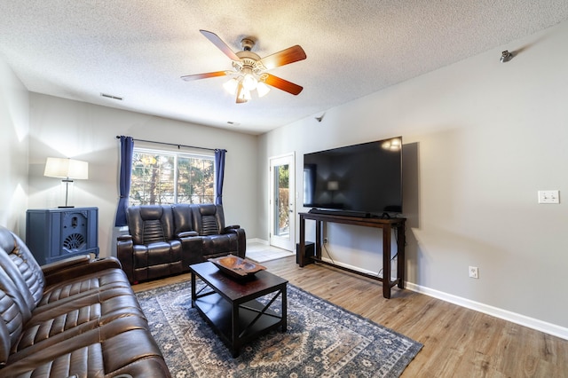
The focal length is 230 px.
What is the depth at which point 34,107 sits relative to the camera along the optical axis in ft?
11.1

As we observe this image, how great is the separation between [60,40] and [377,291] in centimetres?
432

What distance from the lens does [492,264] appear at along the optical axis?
7.59 ft

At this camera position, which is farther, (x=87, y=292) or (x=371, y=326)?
(x=371, y=326)

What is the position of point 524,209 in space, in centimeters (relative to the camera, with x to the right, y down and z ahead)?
(225, 20, 215)

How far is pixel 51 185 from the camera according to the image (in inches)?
137

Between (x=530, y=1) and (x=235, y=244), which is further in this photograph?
(x=235, y=244)

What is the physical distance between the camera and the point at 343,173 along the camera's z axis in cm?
329

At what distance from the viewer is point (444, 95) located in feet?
8.78

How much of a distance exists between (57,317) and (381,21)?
322 cm

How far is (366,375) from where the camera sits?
1.53 m

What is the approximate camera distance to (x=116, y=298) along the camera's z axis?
65.0 inches

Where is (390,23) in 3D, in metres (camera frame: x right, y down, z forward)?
(0.92, -1.43, 1.98)

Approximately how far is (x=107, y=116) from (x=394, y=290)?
518 centimetres

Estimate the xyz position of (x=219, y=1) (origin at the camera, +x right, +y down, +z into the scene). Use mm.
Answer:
(-489, -1428, 1744)

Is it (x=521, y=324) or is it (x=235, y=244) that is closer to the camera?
(x=521, y=324)

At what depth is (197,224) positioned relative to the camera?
13.4 feet

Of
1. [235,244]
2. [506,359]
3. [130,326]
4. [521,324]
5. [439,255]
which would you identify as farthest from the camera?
[235,244]

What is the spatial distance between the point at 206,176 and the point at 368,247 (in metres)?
3.62

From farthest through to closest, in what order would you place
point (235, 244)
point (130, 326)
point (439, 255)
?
1. point (235, 244)
2. point (439, 255)
3. point (130, 326)

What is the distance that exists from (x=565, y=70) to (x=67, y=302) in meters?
4.36

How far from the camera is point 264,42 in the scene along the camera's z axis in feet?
7.24

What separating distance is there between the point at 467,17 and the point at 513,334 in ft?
8.96
